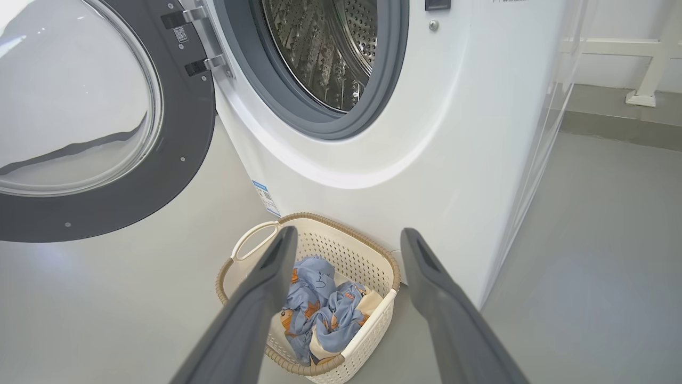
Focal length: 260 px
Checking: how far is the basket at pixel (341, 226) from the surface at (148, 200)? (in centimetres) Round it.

38

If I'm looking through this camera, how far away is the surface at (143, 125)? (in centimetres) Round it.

43

